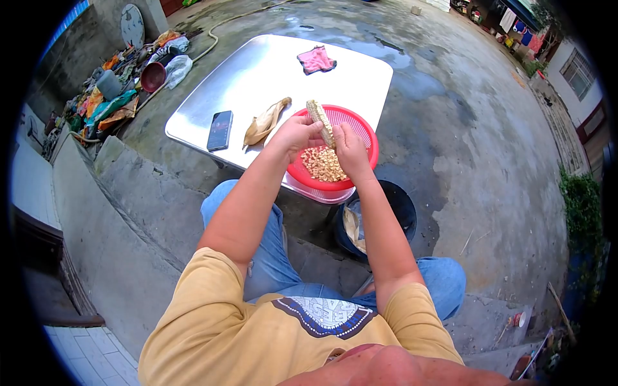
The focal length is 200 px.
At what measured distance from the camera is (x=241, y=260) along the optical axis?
12.43 inches

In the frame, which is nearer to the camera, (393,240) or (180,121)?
(393,240)

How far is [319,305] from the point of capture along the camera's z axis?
298 millimetres

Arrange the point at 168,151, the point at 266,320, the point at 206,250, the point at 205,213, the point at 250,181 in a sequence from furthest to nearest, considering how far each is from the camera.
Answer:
the point at 168,151 → the point at 205,213 → the point at 250,181 → the point at 206,250 → the point at 266,320

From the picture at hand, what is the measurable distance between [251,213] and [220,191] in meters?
0.109

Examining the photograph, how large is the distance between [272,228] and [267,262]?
0.257ft

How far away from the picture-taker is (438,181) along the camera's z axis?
112.3cm

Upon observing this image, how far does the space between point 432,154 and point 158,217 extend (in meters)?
1.711

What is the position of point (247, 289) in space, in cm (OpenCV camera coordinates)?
(-14.2, 22.0, 37.9)

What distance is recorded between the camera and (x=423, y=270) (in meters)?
0.364

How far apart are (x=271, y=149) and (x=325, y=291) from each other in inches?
13.63

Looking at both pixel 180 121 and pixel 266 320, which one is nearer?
pixel 266 320

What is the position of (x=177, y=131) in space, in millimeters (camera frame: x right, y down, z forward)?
(-506, -217, 598)

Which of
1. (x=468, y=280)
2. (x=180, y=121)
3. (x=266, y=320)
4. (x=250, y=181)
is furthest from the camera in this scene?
(x=468, y=280)

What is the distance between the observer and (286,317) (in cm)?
23.6

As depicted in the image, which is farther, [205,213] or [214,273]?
[205,213]

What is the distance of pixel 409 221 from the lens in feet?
2.392

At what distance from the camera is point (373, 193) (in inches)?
14.56

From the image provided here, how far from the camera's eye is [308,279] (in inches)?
28.22

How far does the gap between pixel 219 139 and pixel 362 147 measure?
1.457 feet

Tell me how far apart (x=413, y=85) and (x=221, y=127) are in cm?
170.2

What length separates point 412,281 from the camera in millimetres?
311

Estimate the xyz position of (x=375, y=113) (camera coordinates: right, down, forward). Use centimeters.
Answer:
(22.1, -26.4, 63.4)
